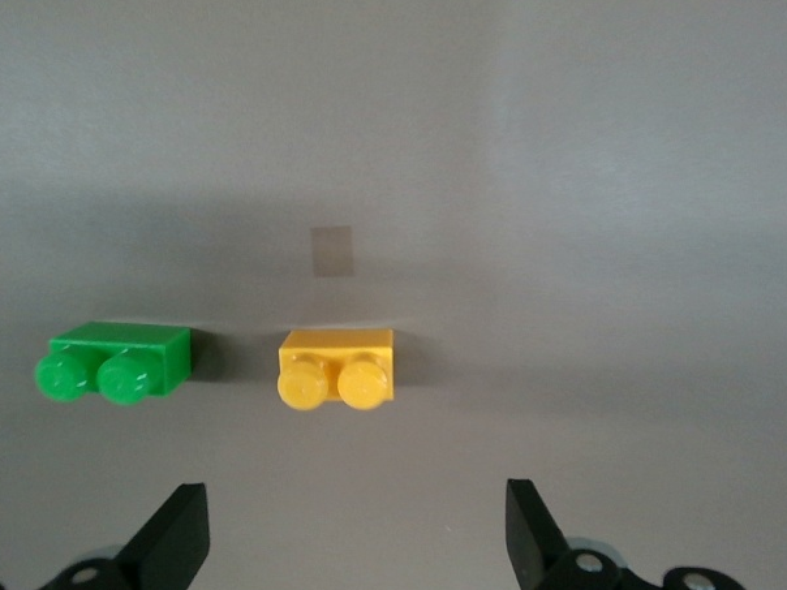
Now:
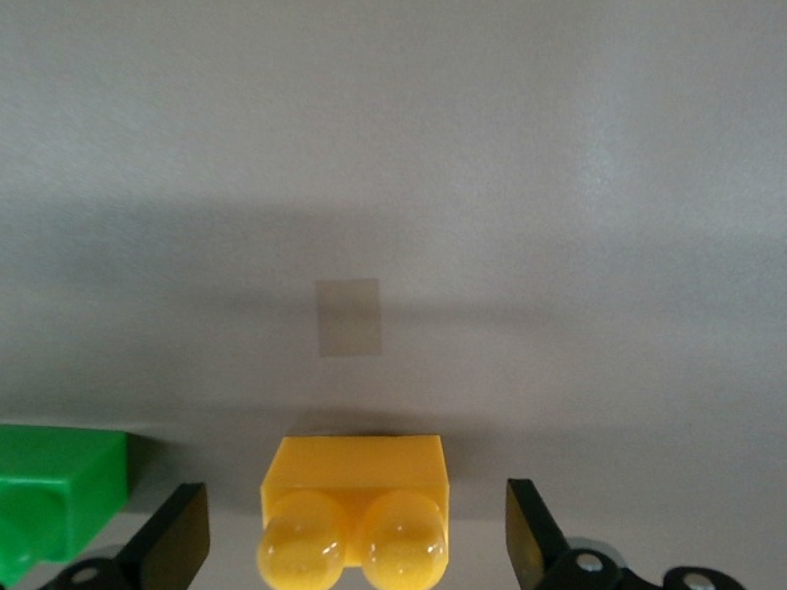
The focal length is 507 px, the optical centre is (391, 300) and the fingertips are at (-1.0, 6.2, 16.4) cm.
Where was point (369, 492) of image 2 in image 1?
[344, 354]
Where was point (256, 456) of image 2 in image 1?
[274, 341]
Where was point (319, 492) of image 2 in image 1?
[314, 355]
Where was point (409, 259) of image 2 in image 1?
[371, 216]
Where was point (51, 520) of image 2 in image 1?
[155, 367]
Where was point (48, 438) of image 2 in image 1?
[143, 329]
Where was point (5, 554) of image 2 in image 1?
[134, 376]
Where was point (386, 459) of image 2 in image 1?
[356, 339]
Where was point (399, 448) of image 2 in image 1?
[365, 334]
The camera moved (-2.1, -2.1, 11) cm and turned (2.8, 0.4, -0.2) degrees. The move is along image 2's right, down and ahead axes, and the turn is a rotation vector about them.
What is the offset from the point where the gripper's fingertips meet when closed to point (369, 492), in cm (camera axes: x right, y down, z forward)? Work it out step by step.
In image 1: (344, 354)
Lens distortion: small
With the camera's turn undone = (344, 354) rotated by (-2.8, -0.4, 0.2) degrees = (340, 379)
Shift in y = 379 - 492 = -113 px
Pixels from centre = 379 - 300 = 79 px
Depth = (focal length * move down - pixels from centre * move ahead) / shift = (507 * (-2.1) - 79 * 11) / (-113) = (-1064.7 - 869) / (-113) = -1933.7 / (-113) = 17.1 cm
Right of the camera = (x - centre x) * depth / focal length = (369 - 391) * 17.1 / 507 = -0.7 cm
Down from the camera = (y - centre y) * depth / focal length = (492 - 300) * 17.1 / 507 = 6.5 cm
From the fingertips = (right, down, depth) - fingertips = (-0.7, 6.5, 17.1) - (-1.0, 6.2, 16.4) = (0.3, 0.3, 0.7) cm
Between the fingers? maybe
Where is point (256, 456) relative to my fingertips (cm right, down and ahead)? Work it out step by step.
In image 1: (274, 341)
Lens distortion: small
With the camera's turn undone = (274, 341) rotated by (-2.8, -0.4, 0.2) degrees = (269, 366)
Shift in y = 366 - 456 = -90 px
Pixels from centre = 366 - 300 = 66 px
Depth = (focal length * move down - pixels from centre * move ahead) / shift = (507 * (-2.1) - 66 * 11) / (-90) = (-1064.7 - 726) / (-90) = -1790.7 / (-90) = 19.9 cm
Right of the camera = (x - centre x) * depth / focal length = (256 - 391) * 19.9 / 507 = -5.3 cm
Down from the camera = (y - centre y) * depth / focal length = (456 - 300) * 19.9 / 507 = 6.1 cm
From the fingertips = (right, down, depth) - fingertips = (-5.3, 6.1, 19.9) - (-1.0, 6.2, 16.4) = (-4.3, -0.1, 3.5) cm
Between the fingers? no
